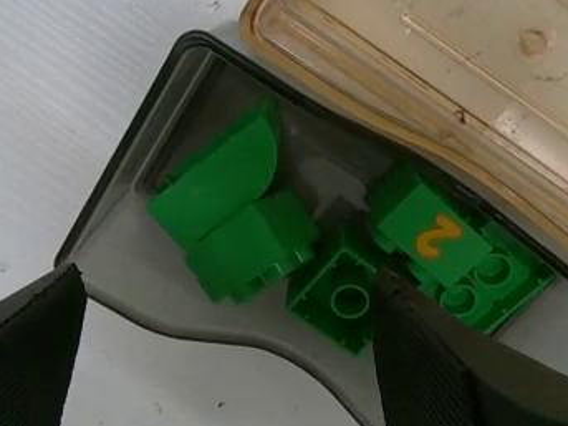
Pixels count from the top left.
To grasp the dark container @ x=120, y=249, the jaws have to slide left.
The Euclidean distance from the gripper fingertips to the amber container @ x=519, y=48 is thirteen centimetres.
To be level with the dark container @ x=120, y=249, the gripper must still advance three centimetres.
